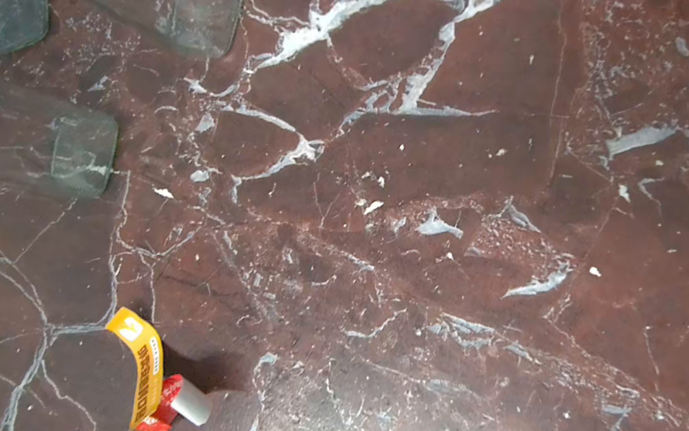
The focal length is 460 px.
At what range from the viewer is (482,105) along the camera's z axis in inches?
9.74

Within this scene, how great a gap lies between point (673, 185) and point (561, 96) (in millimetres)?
71

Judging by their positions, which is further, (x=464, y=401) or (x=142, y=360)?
(x=142, y=360)

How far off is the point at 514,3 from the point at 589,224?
123mm

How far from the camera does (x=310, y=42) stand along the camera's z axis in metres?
0.30

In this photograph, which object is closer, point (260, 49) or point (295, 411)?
point (295, 411)

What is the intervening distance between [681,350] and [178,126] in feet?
1.04

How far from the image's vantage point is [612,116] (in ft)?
0.71

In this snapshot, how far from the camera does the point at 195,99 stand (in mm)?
327

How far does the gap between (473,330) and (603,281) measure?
71mm

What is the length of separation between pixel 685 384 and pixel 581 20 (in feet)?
0.59

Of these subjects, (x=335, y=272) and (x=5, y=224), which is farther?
(x=5, y=224)

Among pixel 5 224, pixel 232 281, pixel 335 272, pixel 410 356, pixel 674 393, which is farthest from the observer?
pixel 5 224

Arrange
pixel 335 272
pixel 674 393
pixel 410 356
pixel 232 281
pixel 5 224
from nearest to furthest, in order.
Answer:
1. pixel 674 393
2. pixel 410 356
3. pixel 335 272
4. pixel 232 281
5. pixel 5 224

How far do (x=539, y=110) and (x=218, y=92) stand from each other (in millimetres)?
203

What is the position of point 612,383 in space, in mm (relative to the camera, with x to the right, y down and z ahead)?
(131, 77, 209)

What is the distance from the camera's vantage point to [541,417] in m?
0.22

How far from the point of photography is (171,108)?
33.4 centimetres

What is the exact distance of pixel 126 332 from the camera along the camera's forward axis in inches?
12.85

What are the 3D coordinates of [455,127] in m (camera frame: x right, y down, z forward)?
(0.063, -0.047, 0.253)

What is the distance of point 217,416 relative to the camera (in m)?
0.30

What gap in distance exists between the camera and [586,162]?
0.22 meters

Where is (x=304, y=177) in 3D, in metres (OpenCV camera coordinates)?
(-0.021, -0.022, 0.289)
